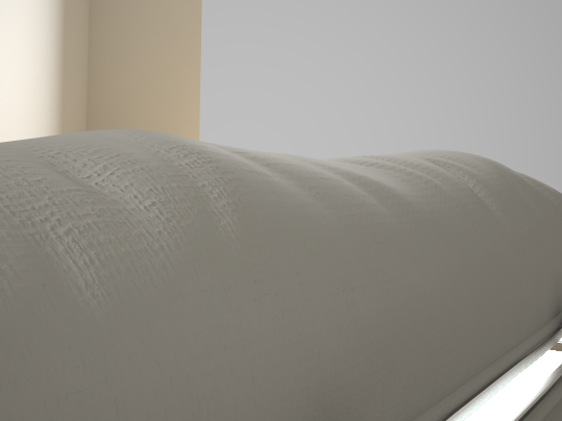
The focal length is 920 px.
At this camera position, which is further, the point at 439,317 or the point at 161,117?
the point at 161,117

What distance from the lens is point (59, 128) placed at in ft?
17.4

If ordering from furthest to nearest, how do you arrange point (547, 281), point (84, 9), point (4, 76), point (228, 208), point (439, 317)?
point (84, 9) > point (4, 76) > point (547, 281) > point (439, 317) > point (228, 208)

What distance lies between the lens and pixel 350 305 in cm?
24

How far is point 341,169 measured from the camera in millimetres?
310

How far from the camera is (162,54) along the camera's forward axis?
5.90 m

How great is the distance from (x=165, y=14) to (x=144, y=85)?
19.1 inches

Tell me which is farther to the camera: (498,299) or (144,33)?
(144,33)

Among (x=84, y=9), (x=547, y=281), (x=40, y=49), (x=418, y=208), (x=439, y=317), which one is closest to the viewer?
(x=439, y=317)

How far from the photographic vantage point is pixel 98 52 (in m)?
5.91

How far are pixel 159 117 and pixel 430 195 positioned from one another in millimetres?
5662

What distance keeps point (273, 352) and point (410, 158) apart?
225 mm

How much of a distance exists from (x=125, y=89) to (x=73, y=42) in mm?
517

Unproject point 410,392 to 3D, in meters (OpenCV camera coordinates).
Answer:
(0.04, 0.05, 0.27)

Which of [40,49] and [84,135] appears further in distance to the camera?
[40,49]

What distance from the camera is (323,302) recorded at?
8.8 inches

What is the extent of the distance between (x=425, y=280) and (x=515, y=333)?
0.11 metres

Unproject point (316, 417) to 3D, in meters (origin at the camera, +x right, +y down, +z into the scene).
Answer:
(0.01, 0.05, 0.21)

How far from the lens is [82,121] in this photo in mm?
5841

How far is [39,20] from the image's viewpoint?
4830 mm

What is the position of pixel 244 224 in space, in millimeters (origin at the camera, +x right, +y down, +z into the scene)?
(-8, 3, 209)

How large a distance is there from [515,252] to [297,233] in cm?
20

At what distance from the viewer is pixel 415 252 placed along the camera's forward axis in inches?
11.6
